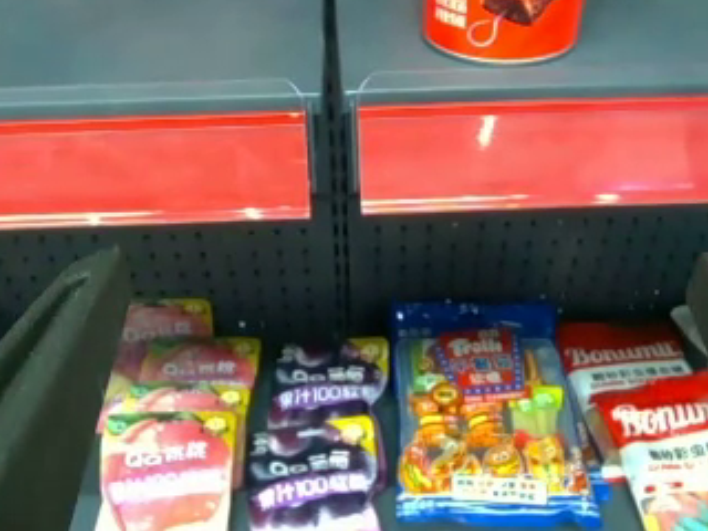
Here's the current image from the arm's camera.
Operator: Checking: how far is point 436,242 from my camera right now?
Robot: Approx. 71.7 centimetres.
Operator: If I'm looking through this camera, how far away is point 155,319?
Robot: Approx. 73.8 centimetres.
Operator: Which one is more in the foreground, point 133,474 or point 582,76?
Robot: Point 582,76.
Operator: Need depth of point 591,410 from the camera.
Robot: Approx. 63.7 centimetres.
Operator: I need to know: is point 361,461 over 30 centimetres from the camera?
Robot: Yes.
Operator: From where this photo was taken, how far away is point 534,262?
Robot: Approx. 73.6 centimetres.
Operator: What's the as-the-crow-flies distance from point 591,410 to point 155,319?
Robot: Approx. 43.6 centimetres.
